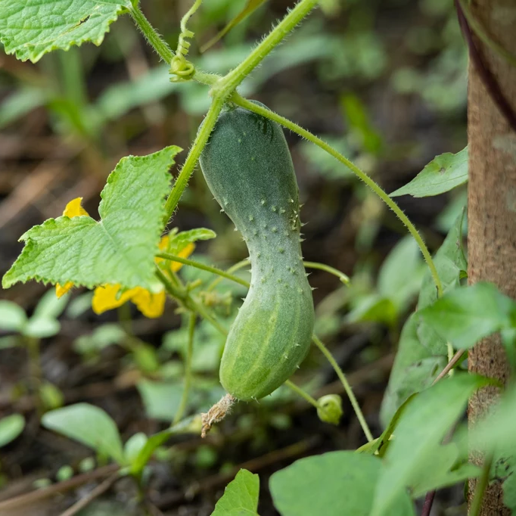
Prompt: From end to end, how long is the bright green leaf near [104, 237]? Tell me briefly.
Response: around 81mm

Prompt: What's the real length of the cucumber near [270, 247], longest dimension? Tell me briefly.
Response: Roughly 115mm.

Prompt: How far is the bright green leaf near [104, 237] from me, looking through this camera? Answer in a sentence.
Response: The camera is 407mm from the bright green leaf near [104, 237].

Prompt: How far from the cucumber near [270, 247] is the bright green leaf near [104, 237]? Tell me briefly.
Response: approx 80mm

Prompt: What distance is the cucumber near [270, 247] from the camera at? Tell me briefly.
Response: Estimated at 455mm.

